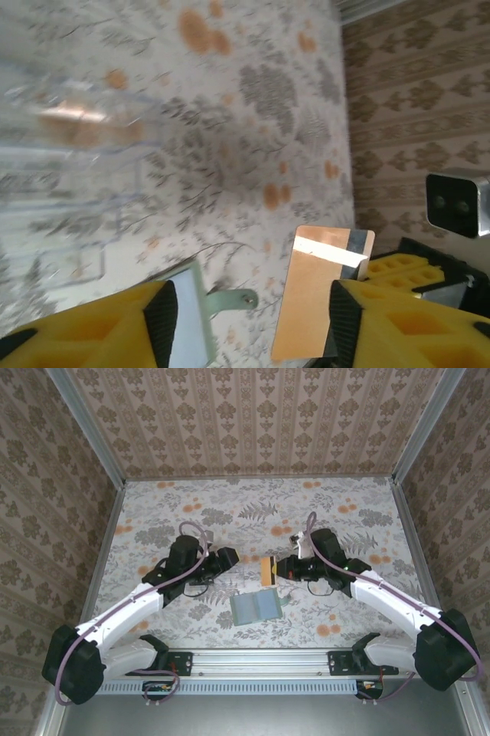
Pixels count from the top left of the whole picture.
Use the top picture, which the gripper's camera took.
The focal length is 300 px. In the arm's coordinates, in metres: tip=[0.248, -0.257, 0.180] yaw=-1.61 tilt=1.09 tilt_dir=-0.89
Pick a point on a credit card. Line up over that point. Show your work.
Credit card: at (314, 299)
Where the gripper would land: (42, 268)
Error right in the image: about 0.094 m
Error up in the image: about -0.020 m
Image right, in the arm's axes = (cos(yaw), sin(yaw)) = (cos(-1.61), sin(-1.61)) = (-0.039, -0.999)
Image up, in the arm's axes = (-sin(yaw), cos(yaw)) = (0.999, -0.039)
Move = error right * image right + error up * image up = 0.094 * (-0.039, -0.999) + (-0.020) * (0.999, -0.039) = (-0.024, -0.093) m
Target = tip + move = (0.248, -0.257) + (-0.024, -0.093) = (0.224, -0.350) m
Length of the move = sqrt((-0.024)^2 + (-0.093)^2) = 0.096 m
Lined up already (within 0.02 m)? 0.096 >= 0.02, so no
